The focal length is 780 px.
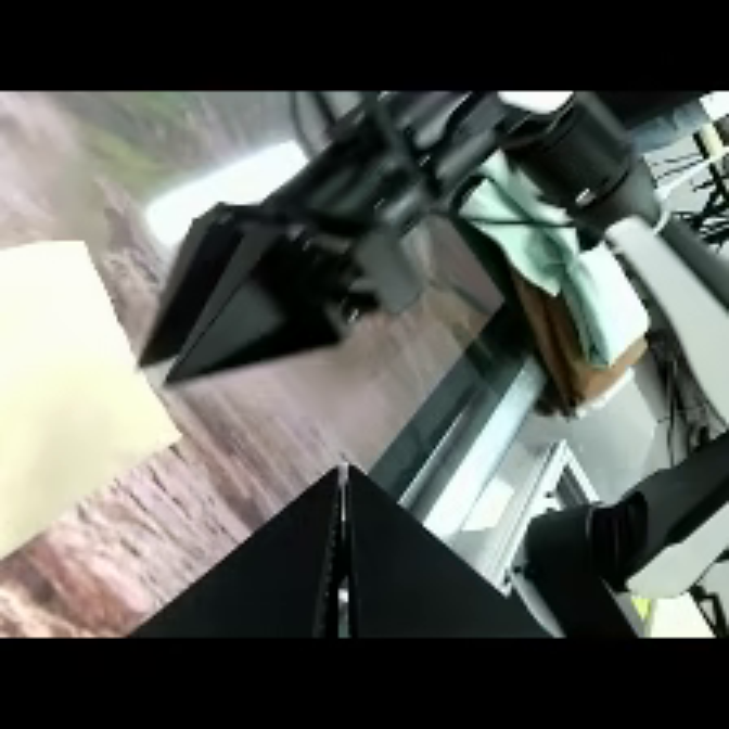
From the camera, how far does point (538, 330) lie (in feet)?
3.221

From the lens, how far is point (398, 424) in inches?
29.09

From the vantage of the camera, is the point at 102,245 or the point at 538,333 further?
the point at 538,333

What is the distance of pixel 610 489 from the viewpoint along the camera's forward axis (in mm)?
1046

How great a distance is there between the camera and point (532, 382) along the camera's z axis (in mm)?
964

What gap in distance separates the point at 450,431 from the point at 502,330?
207 mm

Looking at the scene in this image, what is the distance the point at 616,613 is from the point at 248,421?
41.8 cm

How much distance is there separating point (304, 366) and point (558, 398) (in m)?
0.465

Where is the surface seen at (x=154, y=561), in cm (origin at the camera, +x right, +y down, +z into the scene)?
(-11.8, 11.8, 49.7)

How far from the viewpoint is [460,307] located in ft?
2.932

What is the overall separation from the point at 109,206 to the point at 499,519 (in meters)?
0.503

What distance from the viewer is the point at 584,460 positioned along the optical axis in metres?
1.013

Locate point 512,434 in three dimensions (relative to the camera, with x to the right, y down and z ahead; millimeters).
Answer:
(196, 66, 888)

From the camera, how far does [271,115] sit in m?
0.732

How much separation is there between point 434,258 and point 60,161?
18.03 inches

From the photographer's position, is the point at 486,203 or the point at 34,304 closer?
the point at 34,304

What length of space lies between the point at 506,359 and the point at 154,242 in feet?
1.635

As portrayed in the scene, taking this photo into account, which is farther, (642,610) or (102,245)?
(642,610)

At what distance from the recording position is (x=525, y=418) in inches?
36.60

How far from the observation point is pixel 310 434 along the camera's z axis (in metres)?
0.643

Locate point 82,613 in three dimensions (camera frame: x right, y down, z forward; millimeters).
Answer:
(-148, 137, 451)
